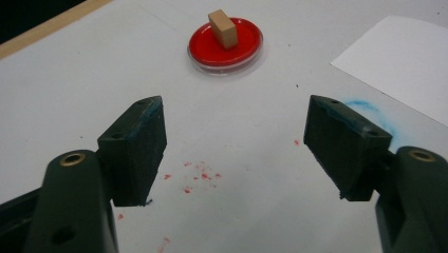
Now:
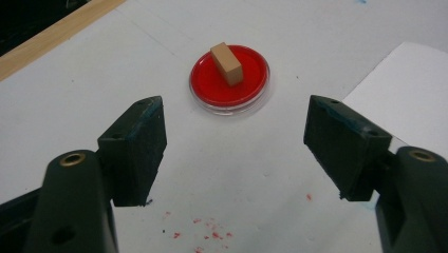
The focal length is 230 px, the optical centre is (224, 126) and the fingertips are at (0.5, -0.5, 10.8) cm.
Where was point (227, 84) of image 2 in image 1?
[223, 47]
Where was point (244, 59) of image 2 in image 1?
[239, 28]
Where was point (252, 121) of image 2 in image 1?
[245, 82]
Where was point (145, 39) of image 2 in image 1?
[149, 18]
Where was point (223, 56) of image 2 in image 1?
[219, 20]
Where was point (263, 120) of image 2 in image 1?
[255, 80]
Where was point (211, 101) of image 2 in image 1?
[207, 62]
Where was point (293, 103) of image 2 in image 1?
[284, 66]
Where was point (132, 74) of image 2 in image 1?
[136, 47]
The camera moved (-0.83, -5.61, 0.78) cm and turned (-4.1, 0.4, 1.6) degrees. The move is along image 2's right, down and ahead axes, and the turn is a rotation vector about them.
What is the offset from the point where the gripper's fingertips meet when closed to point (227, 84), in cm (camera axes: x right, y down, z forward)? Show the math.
Same point in image 1: (223, 47)
Lens distortion: small
Without the rotation = (223, 47) rotated by (4.1, -0.4, -1.6) degrees = (219, 28)
Disparity in y = 28 - 84 = -56 px
Pixels from centre = 28 - 126 = -98 px
Depth = (focal length * move down - pixels from centre * move ahead) / disparity = (230 * (-5.61) - (-98) * 0.78) / (-56) = (-1290.3 - (-76.44)) / (-56) = -1213.86 / (-56) = 21.7 cm
Right of the camera = (x - centre x) * depth / focal length = (227 - 224) * 21.7 / 230 = 0.3 cm
Down from the camera = (y - centre y) * depth / focal length = (84 - 126) * 21.7 / 230 = -4.0 cm
Offset = (right, down, depth) - fingertips = (0.3, -4.0, 21.7) - (0.5, -0.5, 10.8) = (-0.2, -3.5, 10.9) cm
If I closed now, would that point be between the fingertips? no
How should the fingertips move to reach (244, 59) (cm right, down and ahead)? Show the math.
Same point in image 1: (239, 28)
Lens distortion: small
Without the rotation = (239, 28) rotated by (4.1, -0.4, -1.6) degrees = (235, 8)
Disparity in y = 8 - 59 = -51 px
Pixels from centre = 8 - 126 = -118 px
Depth = (focal length * move down - pixels from centre * move ahead) / disparity = (230 * (-5.61) - (-118) * 0.78) / (-51) = (-1290.3 - (-92.04)) / (-51) = -1198.26 / (-51) = 23.5 cm
Right of the camera = (x - centre x) * depth / focal length = (244 - 224) * 23.5 / 230 = 2.0 cm
Down from the camera = (y - centre y) * depth / focal length = (59 - 126) * 23.5 / 230 = -6.8 cm
Offset = (right, down, depth) - fingertips = (2.0, -6.8, 23.5) - (0.5, -0.5, 10.8) = (1.5, -6.3, 12.7) cm
If I closed now, would that point be between the fingertips? no
